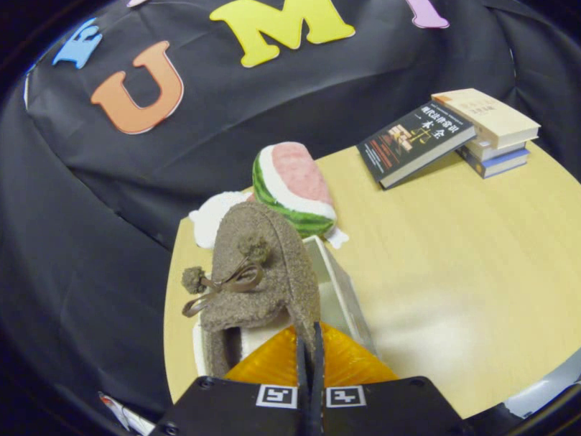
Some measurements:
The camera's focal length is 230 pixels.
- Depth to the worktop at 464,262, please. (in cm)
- The worktop at 464,262 sits about 30.4 cm away.
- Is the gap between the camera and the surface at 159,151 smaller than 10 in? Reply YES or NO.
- NO
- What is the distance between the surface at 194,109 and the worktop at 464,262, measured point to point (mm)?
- approx 813 mm
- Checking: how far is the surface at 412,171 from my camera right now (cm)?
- About 44.1 cm from the camera.
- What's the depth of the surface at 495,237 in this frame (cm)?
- Depth: 29.5 cm.
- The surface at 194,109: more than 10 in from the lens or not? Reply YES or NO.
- YES
